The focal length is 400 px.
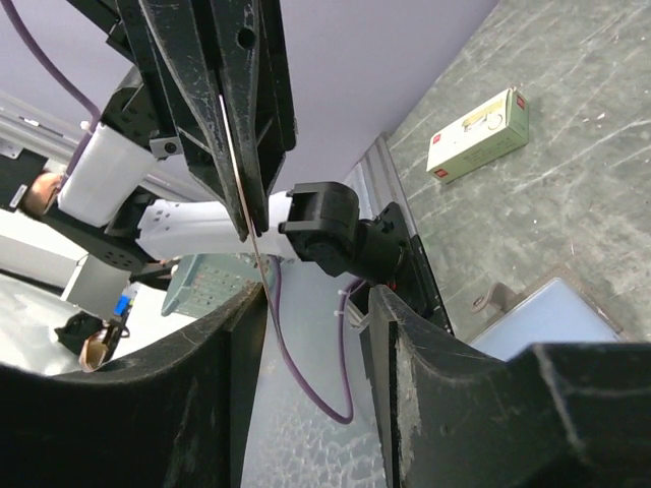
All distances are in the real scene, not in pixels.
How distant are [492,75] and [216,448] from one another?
52.8 centimetres

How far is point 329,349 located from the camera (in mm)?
554

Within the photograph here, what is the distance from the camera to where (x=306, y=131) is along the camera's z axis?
0.691 meters

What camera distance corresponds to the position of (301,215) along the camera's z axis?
0.416 m

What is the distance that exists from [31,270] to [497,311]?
3.374m

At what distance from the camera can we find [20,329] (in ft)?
8.467

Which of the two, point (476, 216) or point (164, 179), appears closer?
point (476, 216)

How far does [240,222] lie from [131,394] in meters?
0.111

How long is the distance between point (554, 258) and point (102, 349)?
277.8 cm

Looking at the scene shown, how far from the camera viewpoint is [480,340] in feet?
0.973

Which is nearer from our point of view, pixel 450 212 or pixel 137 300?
pixel 450 212

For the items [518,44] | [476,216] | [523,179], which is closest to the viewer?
[523,179]

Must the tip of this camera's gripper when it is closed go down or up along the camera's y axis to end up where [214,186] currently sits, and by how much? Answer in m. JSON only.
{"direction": "up", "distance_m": 0.043}

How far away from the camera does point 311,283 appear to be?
698mm

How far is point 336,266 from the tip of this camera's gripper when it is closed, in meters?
0.296

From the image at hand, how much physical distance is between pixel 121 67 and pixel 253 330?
63.4cm

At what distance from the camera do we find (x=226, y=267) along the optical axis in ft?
2.701

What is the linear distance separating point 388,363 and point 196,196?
2.278ft

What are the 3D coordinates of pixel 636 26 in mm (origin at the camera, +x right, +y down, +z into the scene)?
(261, -185, 342)

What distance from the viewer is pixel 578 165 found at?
0.335m

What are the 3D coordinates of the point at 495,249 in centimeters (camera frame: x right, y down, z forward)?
(15.3, 0.8, 37.5)

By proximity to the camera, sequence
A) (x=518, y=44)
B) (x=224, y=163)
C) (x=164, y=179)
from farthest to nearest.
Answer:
1. (x=164, y=179)
2. (x=518, y=44)
3. (x=224, y=163)

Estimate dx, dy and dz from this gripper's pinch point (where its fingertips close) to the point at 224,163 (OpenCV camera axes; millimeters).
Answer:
(-39, -47, 6)

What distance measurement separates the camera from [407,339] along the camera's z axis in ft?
0.291

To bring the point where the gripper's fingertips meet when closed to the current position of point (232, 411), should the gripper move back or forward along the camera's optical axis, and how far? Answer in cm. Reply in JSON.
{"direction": "back", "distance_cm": 4.7}

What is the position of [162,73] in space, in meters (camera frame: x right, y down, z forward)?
(-0.079, -0.077, 0.183)

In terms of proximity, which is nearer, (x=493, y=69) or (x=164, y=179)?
(x=493, y=69)
